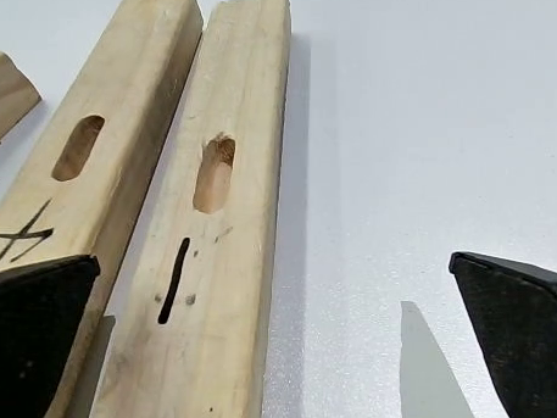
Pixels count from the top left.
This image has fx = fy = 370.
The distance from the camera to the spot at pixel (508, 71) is 17.0 cm.
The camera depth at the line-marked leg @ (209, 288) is 9.7 cm.
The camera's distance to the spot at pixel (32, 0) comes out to 25.1 cm.
